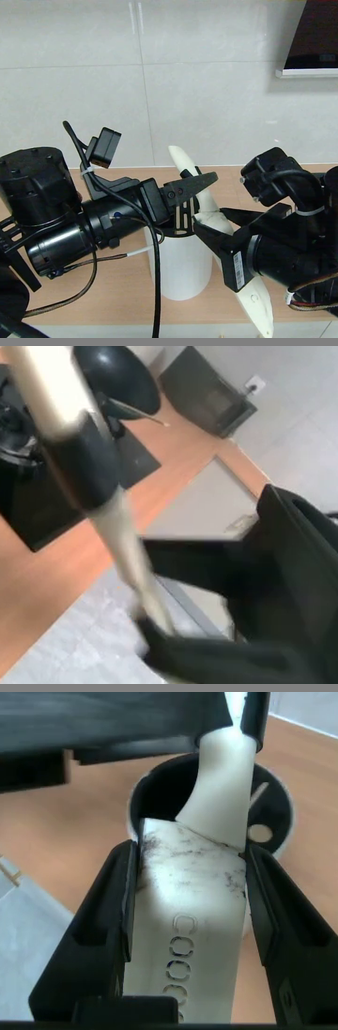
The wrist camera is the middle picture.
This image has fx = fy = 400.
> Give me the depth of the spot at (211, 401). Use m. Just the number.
1.7
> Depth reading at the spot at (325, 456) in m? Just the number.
1.8
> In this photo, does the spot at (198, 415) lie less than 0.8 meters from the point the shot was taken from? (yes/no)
No.
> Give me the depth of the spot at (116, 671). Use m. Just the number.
1.8
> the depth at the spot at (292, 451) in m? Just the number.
1.8
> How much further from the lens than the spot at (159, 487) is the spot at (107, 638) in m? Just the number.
0.8
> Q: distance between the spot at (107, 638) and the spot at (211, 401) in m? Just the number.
1.2
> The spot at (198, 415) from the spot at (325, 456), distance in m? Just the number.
0.6
